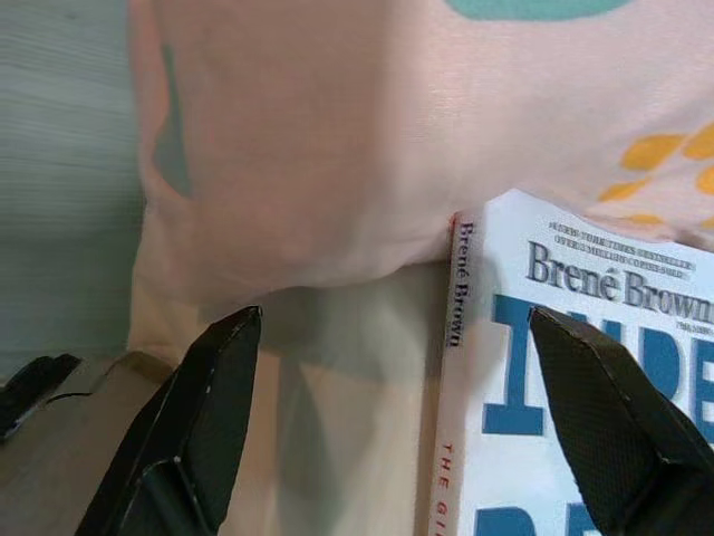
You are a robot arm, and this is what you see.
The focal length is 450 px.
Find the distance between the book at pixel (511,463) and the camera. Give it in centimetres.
12.9 cm
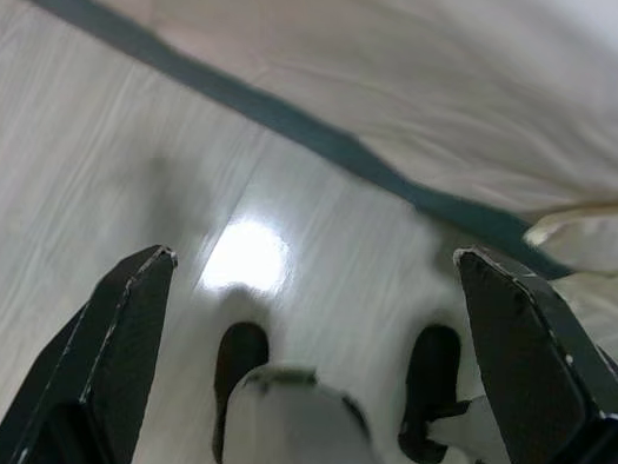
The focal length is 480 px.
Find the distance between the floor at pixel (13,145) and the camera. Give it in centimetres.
59.5 cm
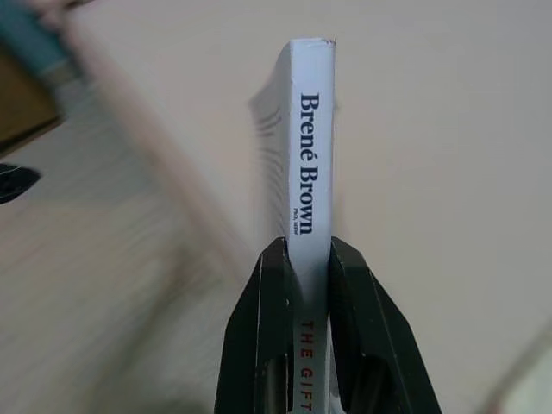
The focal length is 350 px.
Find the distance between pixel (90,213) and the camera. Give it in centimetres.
92.4 cm
